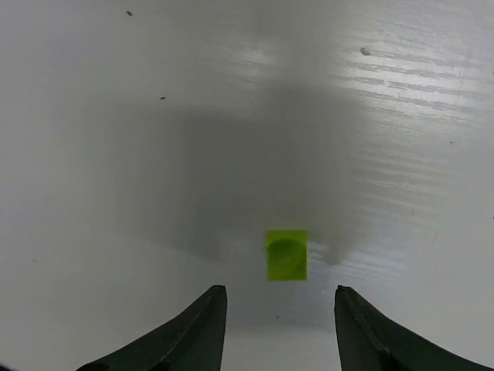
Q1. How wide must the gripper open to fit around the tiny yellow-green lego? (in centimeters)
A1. 1.6 cm

